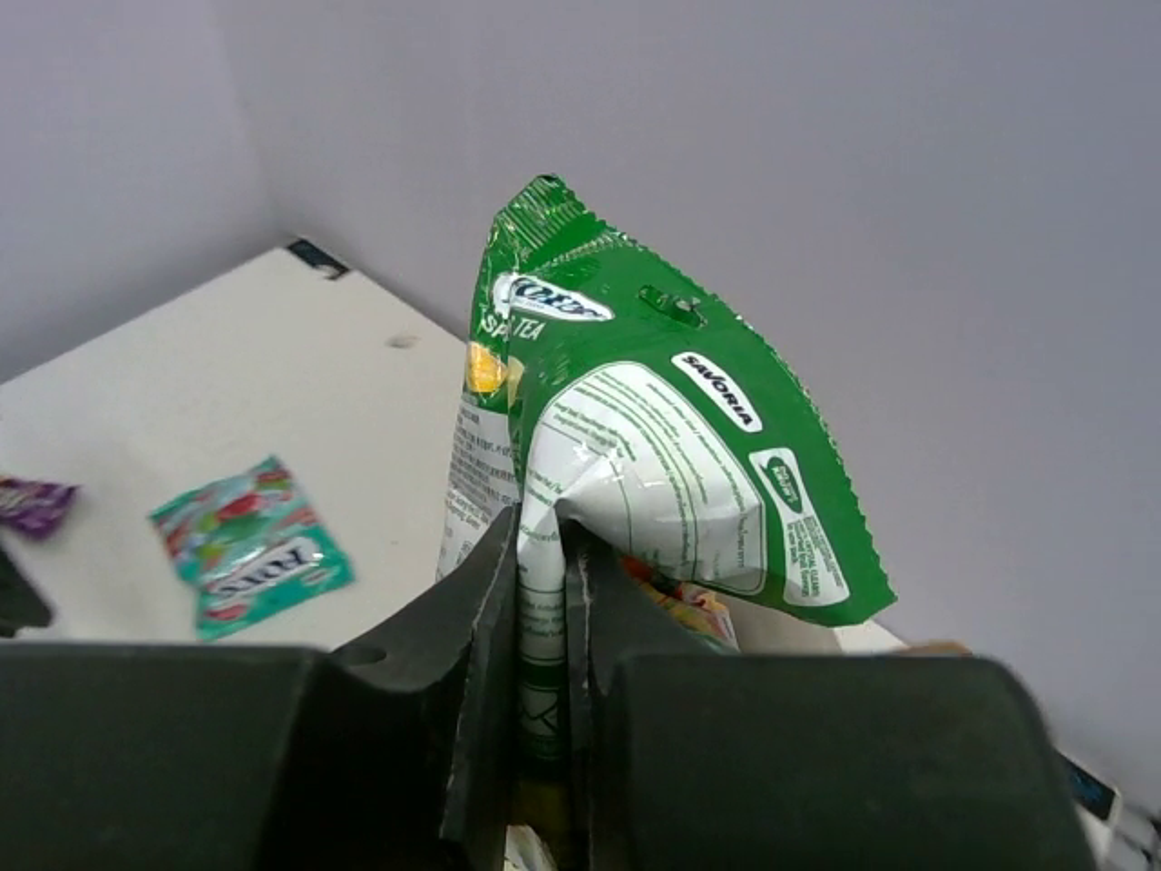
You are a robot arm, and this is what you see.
Do you know how wide the teal pouch at (247, 543) is, in mm? Use a full sentence. For the teal pouch at (247, 543), the width is 132 mm.
i need the depth for the teal pouch at (247, 543)
Report lengths in mm. Use a full sentence. The range from the camera to the teal pouch at (247, 543) is 655 mm.
